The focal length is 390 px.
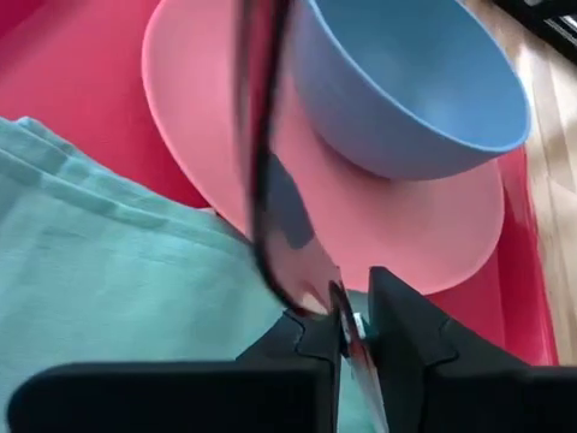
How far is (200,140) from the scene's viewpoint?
189mm

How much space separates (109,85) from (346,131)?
0.12m

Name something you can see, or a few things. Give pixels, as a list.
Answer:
- slim utensil (280, 242)

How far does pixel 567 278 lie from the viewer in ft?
0.93

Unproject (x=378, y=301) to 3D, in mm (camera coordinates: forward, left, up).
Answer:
(89, -21, -20)

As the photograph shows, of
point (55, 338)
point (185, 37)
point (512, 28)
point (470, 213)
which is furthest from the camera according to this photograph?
point (512, 28)

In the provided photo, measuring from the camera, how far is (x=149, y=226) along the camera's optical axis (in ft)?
0.55

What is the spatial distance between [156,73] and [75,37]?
49 mm

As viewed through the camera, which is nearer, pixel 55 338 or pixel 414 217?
pixel 55 338

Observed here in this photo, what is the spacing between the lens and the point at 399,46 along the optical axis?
0.859 feet

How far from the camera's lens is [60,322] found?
5.49 inches

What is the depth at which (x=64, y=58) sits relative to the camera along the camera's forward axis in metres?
0.20

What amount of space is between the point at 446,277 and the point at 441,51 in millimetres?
154

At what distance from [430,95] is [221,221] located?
178mm

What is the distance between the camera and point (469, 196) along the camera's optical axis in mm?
251

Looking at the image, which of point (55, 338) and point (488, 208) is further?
point (488, 208)

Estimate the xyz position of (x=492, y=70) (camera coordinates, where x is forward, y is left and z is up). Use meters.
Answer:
(0.241, -0.132, 0.095)

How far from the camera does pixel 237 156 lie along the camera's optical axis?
0.643 feet
